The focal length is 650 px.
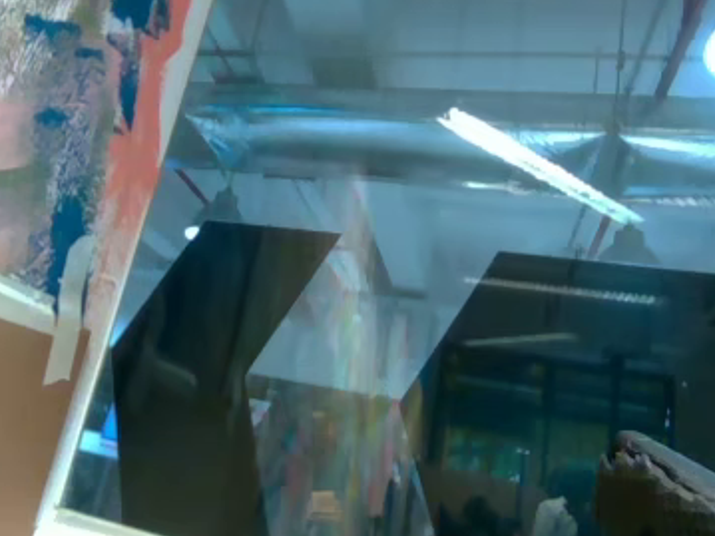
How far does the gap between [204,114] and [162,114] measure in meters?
0.07

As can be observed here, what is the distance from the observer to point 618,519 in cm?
9.6

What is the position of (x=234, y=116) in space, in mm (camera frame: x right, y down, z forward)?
(-193, -234, 978)

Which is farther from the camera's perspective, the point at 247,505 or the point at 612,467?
the point at 247,505

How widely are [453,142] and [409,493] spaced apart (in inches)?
18.13

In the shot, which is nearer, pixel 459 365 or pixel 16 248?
pixel 16 248

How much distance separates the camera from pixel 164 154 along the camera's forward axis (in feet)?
3.19

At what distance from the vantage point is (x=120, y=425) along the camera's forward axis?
839 millimetres

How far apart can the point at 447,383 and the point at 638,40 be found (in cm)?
54.5

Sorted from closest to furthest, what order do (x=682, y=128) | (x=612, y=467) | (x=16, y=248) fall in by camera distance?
(x=612, y=467) < (x=16, y=248) < (x=682, y=128)

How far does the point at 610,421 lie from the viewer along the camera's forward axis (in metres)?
0.76

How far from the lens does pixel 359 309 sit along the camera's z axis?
0.85 metres

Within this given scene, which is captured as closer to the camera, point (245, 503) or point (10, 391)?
point (10, 391)

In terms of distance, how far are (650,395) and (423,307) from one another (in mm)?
268

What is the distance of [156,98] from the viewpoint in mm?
931

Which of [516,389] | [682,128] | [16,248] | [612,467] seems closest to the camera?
[612,467]

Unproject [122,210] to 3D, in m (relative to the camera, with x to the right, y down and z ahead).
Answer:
(-0.332, -0.081, 0.880)

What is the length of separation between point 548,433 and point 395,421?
17.3 centimetres

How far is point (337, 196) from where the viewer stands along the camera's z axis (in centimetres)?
90.6

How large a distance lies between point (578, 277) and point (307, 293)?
336 mm

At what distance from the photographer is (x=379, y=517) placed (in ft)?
2.52

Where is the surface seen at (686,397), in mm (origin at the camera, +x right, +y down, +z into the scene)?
(356, 141, 755)

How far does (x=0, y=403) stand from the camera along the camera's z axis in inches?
27.06
